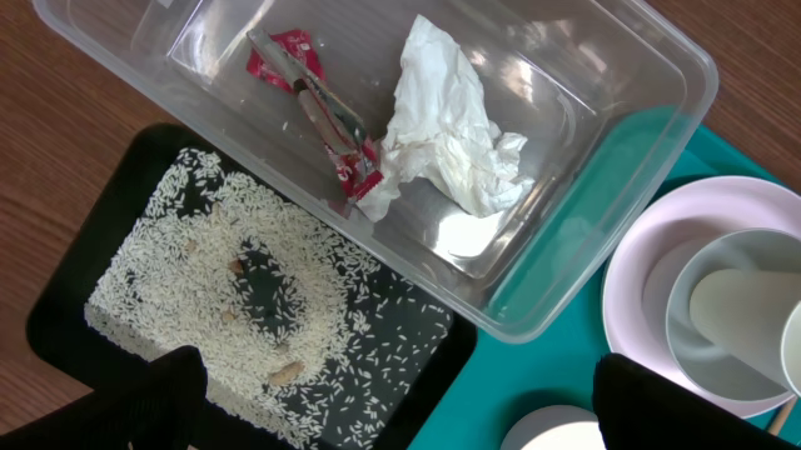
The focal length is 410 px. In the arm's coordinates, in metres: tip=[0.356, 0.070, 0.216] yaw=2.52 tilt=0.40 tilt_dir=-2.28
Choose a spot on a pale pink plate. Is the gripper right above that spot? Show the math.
Pale pink plate: pixel (721, 205)
Where the gripper would land: (391, 276)
Error right in the picture ≈ 0.255 m
Error up in the picture ≈ 0.041 m
Picture right, in the arm's axes = (cos(yaw), sin(yaw)) = (cos(2.52), sin(2.52)) = (-0.813, 0.582)
Picture up, in the arm's axes = (-sin(yaw), cos(yaw)) = (-0.582, -0.813)
Move = error right × picture right + error up × picture up = 0.255 × (-0.813, 0.582) + 0.041 × (-0.582, -0.813) = (-0.231, 0.115) m
Goal = tip + move = (0.356, 0.070) + (-0.231, 0.115) = (0.125, 0.185) m
Distance to move = √((-0.231)² + 0.115²) = 0.258 m
Lined up (within 0.02 m)? 0.258 ≥ 0.02, so no
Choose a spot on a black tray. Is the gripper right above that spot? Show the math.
Black tray: pixel (68, 344)
Where the gripper would land: (391, 276)
Error right in the picture ≈ -0.248 m
Error up in the picture ≈ -0.074 m
Picture right, in the arm's axes = (cos(yaw), sin(yaw)) = (cos(2.52), sin(2.52)) = (-0.813, 0.582)
Picture up, in the arm's axes = (-sin(yaw), cos(yaw)) = (-0.582, -0.813)
Move = error right × picture right + error up × picture up = -0.248 × (-0.813, 0.582) + (-0.074) × (-0.582, -0.813) = (0.245, -0.084) m
Goal = tip + move = (0.356, 0.070) + (0.245, -0.084) = (0.601, -0.014) m
Distance to move = √(0.245² + (-0.084)²) = 0.259 m
Lined up (within 0.02 m)? 0.259 ≥ 0.02, so no
